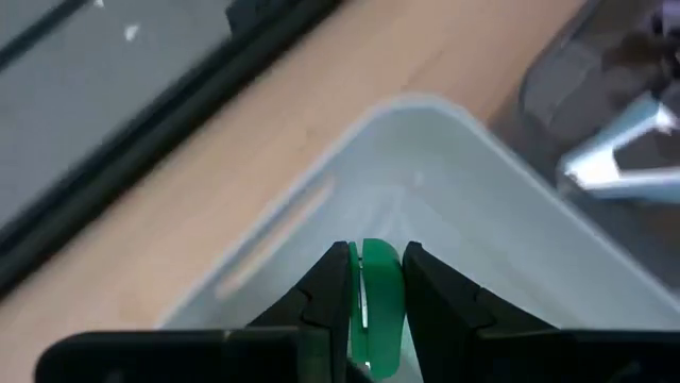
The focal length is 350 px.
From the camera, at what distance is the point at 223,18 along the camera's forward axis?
7.93 inches

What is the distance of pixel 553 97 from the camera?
0.185 metres

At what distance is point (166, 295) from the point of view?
0.174 m

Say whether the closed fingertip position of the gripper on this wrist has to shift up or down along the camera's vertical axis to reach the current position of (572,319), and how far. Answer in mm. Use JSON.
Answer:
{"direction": "down", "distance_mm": 40}

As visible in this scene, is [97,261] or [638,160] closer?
[638,160]

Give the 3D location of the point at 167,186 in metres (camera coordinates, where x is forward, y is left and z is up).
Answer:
(0.184, 0.094, 0.005)

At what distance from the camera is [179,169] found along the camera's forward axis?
0.186 metres

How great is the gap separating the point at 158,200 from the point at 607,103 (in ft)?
0.809

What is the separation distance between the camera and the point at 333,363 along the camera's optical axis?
60 mm

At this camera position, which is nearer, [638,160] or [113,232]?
[638,160]

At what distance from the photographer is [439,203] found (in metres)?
0.173

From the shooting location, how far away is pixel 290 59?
7.63 inches

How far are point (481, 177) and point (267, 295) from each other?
0.122 m

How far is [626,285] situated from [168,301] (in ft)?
0.747

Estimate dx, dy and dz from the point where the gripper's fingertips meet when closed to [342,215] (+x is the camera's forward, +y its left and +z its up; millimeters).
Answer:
(64, 10, 9)

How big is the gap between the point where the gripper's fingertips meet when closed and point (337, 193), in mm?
70

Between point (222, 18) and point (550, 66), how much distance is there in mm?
189

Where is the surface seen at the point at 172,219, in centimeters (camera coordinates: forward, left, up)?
(18.1, 9.0, -1.3)

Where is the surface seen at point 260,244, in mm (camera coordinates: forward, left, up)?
(178, 42, -25)

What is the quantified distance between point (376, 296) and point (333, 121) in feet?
0.384

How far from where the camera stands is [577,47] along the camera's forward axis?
0.622 ft

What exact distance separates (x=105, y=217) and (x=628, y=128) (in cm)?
26.1

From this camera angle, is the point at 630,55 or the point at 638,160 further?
the point at 630,55

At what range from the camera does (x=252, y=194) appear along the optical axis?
7.15 inches

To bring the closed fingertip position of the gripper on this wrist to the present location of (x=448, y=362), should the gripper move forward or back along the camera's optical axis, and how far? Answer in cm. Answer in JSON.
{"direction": "back", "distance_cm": 4.1}
